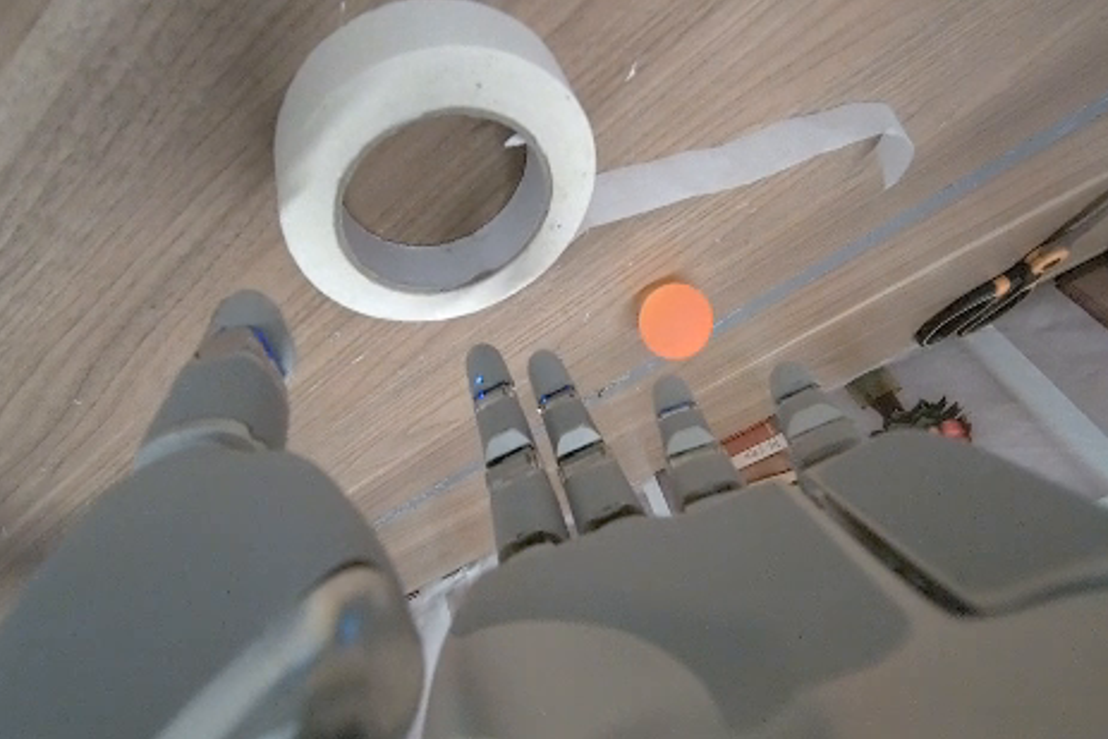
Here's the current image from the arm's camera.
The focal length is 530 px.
If this photo were converted to a disparity image with closer points shown lighter, which would be darker, the orange ball located at (673, 309) or the tape roll located at (434, 58)?
the orange ball
Is it false that the orange ball located at (673, 309) is smaller than the tape roll located at (434, 58) in real life?
no
Suppose a straight sweep across the picture passes the tape roll located at (434, 58) and then the orange ball located at (673, 309). Does it end on the right or left side?
right
Someone behind the camera is looking at the orange ball located at (673, 309). Which way should they turn their head to see the tape roll located at (434, 58), left or right?
left
